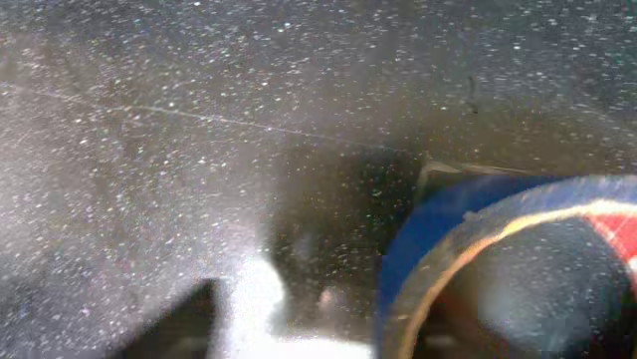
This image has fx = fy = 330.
3D dist point (x=524, y=102) to point (x=180, y=252)	13.9 centimeters
proximity winner point (x=460, y=332) vs point (x=103, y=88)	Point (x=460, y=332)
point (x=180, y=252) range from camera	13.5 centimeters
measured depth of point (x=339, y=148)	12.0 centimeters
camera range to point (x=524, y=102)	10.7 centimeters
straight-line distance point (x=339, y=148) to point (x=347, y=276)	4.7 centimeters
point (x=347, y=276) depth	12.0 centimeters
estimated depth of point (x=159, y=216)	13.6 centimeters
